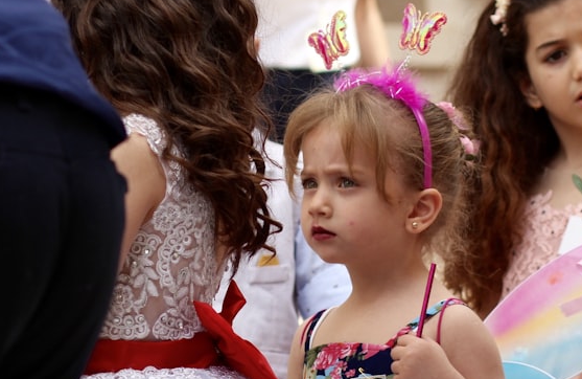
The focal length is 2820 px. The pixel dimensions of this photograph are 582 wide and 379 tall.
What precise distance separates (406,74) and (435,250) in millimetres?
405

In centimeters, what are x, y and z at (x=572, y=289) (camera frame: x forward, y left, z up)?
(658, -66, -23)

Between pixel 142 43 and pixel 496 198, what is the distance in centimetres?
273

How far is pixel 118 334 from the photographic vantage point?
499 centimetres

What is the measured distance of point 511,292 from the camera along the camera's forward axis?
266 inches

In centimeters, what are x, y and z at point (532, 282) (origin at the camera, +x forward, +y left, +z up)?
(665, -57, -22)

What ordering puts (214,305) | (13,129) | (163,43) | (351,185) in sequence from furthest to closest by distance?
1. (214,305)
2. (351,185)
3. (163,43)
4. (13,129)

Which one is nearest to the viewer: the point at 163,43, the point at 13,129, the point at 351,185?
the point at 13,129

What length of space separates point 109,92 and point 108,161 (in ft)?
6.71

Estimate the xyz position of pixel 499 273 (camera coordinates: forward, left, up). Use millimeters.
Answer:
(7632, -566, -228)

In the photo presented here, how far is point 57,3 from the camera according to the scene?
529 centimetres

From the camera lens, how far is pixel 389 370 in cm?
574

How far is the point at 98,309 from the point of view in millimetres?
3138

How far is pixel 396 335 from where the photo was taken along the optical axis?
576 centimetres

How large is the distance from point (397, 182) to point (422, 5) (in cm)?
899

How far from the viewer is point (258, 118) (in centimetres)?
546

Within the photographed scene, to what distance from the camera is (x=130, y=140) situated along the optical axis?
4.85 m

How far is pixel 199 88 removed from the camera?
513 cm

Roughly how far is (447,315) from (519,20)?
2.40 m

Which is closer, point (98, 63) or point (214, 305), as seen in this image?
point (98, 63)

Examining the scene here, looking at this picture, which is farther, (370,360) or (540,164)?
(540,164)

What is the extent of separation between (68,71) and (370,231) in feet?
9.88

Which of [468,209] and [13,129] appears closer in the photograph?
[13,129]
